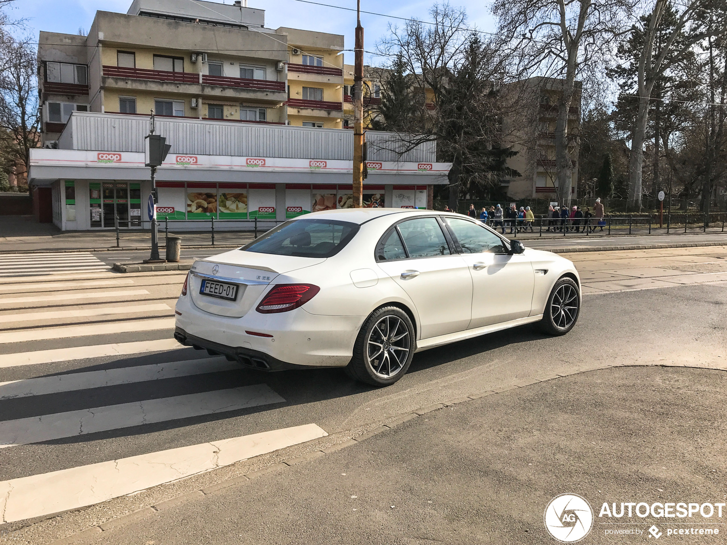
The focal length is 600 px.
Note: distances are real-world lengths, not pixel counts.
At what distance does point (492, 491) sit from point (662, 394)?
2473 millimetres

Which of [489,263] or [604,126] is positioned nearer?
[489,263]

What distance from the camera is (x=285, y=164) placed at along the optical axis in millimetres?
35156

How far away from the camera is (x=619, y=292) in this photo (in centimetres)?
1078

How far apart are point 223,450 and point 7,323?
534 cm

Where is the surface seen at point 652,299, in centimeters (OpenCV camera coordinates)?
(481, 45, 1005)

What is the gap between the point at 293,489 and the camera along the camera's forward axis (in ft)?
11.2

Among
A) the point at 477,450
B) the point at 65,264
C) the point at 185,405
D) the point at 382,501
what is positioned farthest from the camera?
the point at 65,264

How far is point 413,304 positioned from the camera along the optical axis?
5375mm

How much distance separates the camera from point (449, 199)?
1639 inches

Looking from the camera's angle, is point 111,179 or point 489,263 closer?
point 489,263

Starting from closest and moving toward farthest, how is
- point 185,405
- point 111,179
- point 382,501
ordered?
point 382,501 < point 185,405 < point 111,179

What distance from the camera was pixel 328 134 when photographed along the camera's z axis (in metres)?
37.8

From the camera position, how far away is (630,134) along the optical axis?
61594mm

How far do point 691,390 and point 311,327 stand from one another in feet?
10.8

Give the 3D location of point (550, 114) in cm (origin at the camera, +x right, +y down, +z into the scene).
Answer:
(1284, -1088, 4150)

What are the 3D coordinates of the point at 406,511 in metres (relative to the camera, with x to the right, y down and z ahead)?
(0.23, 1.25, 3.15)

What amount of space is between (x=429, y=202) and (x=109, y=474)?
127 ft

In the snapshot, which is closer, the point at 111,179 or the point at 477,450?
the point at 477,450

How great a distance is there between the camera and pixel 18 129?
53.5 meters

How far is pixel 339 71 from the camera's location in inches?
2170

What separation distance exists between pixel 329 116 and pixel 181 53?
1519 centimetres

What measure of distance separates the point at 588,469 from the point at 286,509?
1.83 metres
